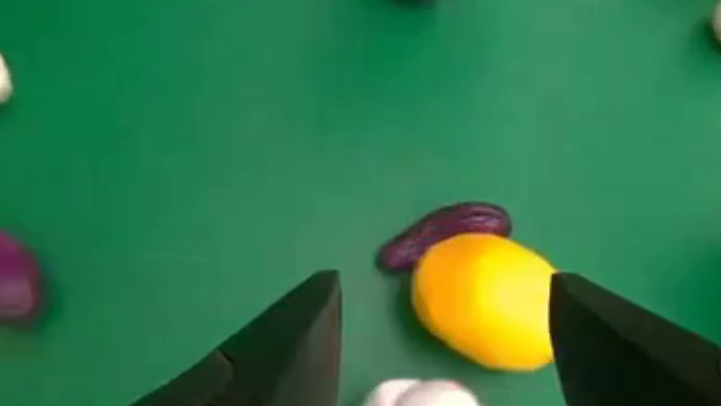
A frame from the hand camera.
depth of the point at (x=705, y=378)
6.7 centimeters
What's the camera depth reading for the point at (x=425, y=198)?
27.4 centimeters
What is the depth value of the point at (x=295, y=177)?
26.5 centimeters
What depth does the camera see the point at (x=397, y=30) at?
30.4 centimeters
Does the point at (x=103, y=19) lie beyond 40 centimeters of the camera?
No
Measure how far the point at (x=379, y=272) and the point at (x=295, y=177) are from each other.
5.5 centimeters
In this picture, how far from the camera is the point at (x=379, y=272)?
25.7 centimeters
